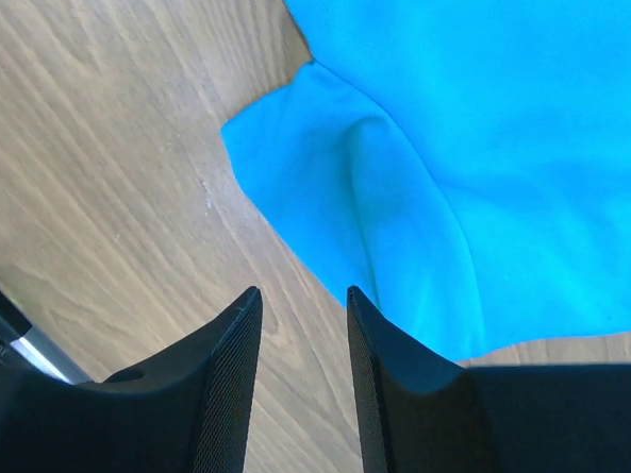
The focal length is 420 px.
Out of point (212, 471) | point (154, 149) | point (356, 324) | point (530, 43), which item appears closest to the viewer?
point (212, 471)

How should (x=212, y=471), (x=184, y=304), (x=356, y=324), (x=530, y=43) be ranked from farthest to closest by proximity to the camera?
(x=184, y=304), (x=530, y=43), (x=356, y=324), (x=212, y=471)

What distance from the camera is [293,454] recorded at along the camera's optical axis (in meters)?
0.284

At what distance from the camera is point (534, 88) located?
16.4cm

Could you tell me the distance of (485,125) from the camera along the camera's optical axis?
0.172 metres

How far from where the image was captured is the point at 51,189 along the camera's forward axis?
0.614ft

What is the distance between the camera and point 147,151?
179 mm

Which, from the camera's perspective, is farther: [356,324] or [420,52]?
[420,52]

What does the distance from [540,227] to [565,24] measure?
87mm

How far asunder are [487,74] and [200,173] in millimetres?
125

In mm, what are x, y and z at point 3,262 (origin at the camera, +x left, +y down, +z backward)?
(155, 13, -206)

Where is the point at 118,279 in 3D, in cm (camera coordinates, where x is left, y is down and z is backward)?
(10.0, 2.2, -21.2)

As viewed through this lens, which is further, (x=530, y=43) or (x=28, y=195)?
(x=28, y=195)

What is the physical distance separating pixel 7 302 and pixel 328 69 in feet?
0.673

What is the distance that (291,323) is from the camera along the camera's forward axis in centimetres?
22.6

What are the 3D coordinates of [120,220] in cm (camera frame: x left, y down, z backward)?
(9.1, -0.7, -19.5)

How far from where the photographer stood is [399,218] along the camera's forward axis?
0.190 m

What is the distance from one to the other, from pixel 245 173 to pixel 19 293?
14.0 cm

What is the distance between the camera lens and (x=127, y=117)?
17.2 cm

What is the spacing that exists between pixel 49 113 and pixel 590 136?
0.225 meters

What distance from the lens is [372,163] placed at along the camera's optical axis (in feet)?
0.582

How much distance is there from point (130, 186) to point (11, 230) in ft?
0.216

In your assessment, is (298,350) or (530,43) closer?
(530,43)
